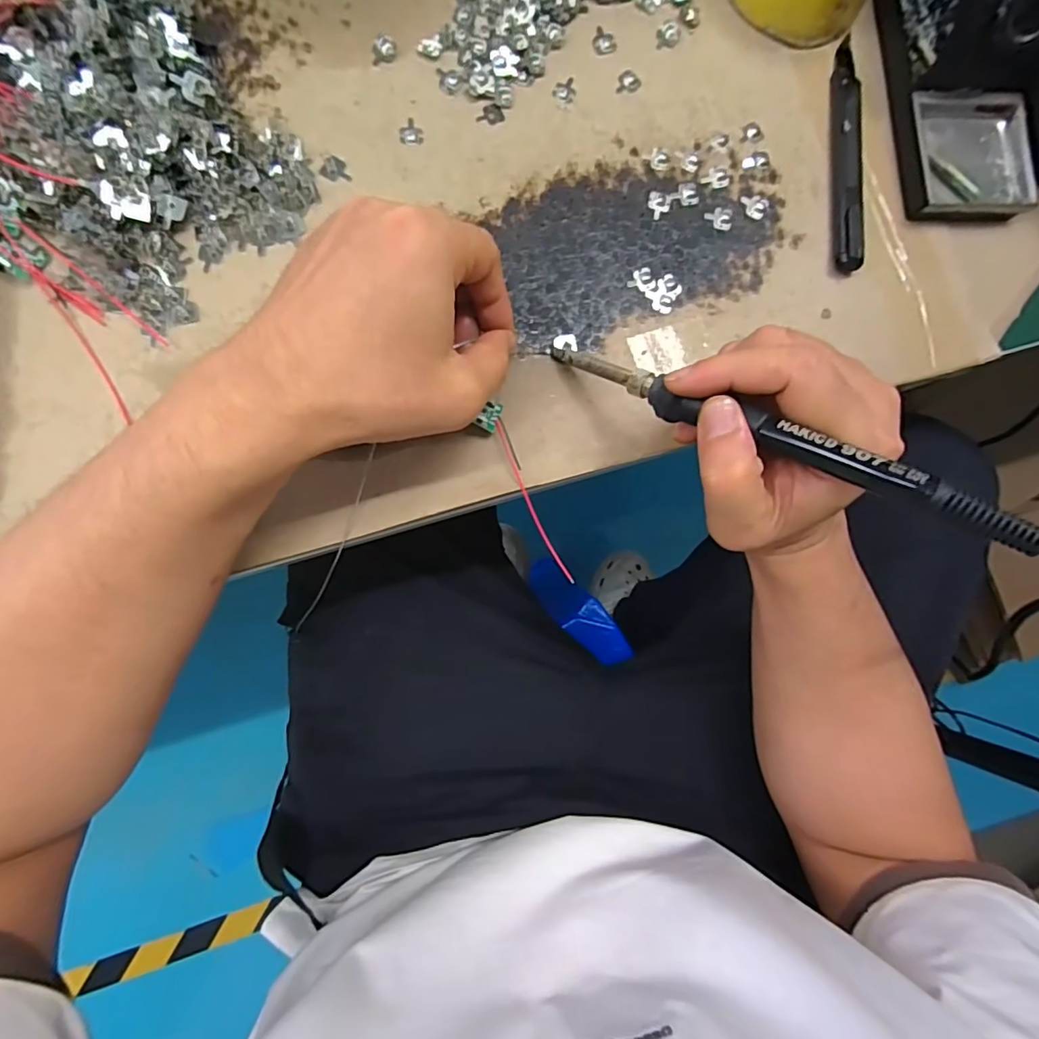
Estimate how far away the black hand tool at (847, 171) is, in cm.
29.7
